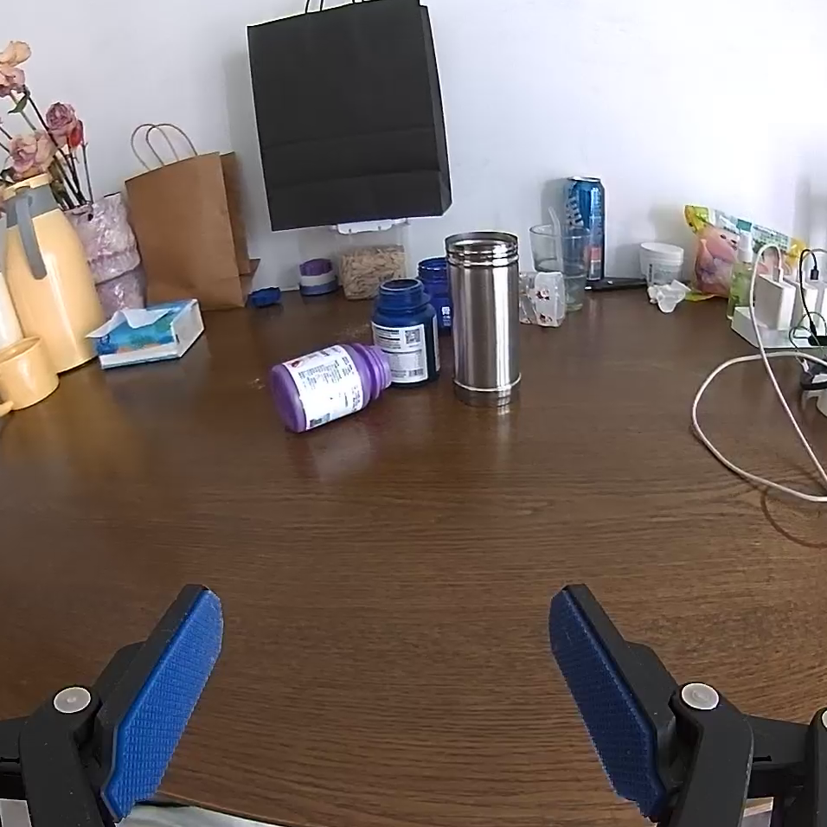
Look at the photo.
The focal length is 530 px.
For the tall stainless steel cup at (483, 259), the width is 5.6 centimeters.
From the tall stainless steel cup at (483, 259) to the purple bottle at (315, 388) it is 17.6 centimeters.
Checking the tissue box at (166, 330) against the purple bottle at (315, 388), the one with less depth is the purple bottle.
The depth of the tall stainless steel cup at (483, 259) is 41.1 centimeters.
